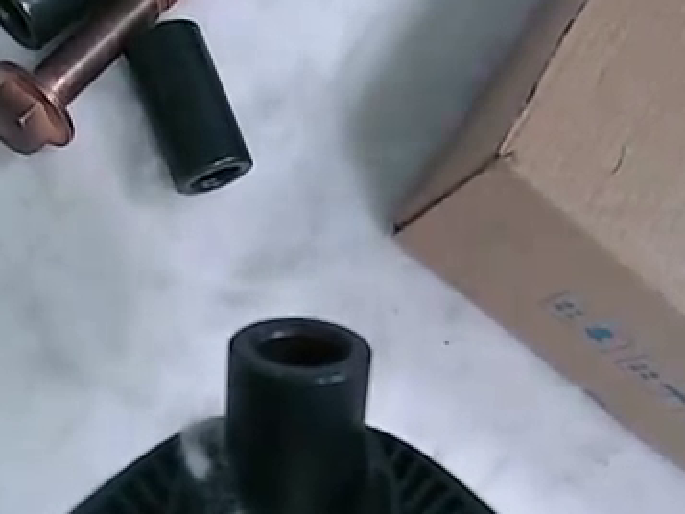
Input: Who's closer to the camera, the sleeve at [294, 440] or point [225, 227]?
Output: the sleeve at [294, 440]
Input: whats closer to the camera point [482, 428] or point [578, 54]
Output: point [482, 428]
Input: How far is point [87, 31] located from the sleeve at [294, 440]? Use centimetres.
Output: 11.3 centimetres
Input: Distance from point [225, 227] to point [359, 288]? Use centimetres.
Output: 3.3 centimetres
